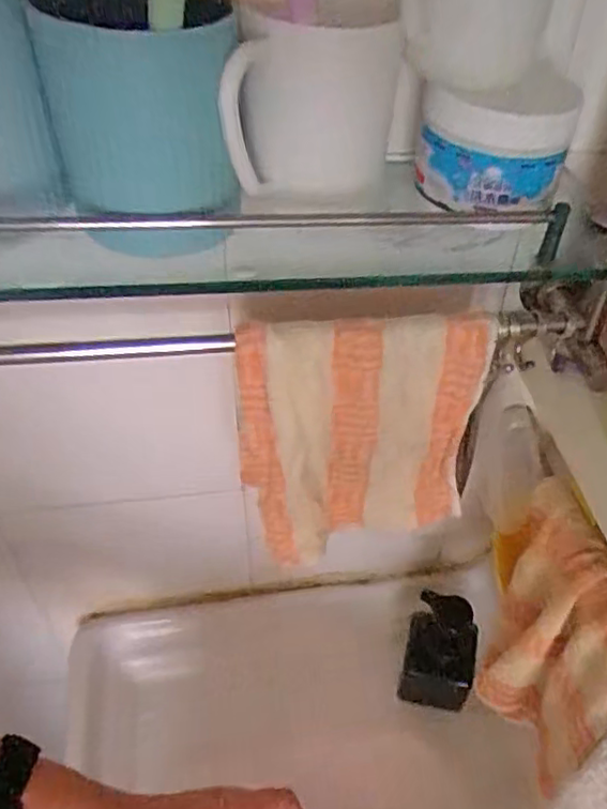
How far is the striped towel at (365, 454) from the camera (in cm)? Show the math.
Endpoints: (235, 365), (491, 365)
Real size ≈ 17.6 cm
Size in pixels = 491 - 235 = 256 px
Focal length ≈ 680 px
Distance = focal length * real size / size in pixels = 680 * 17.6 / 256 = 46.8 cm
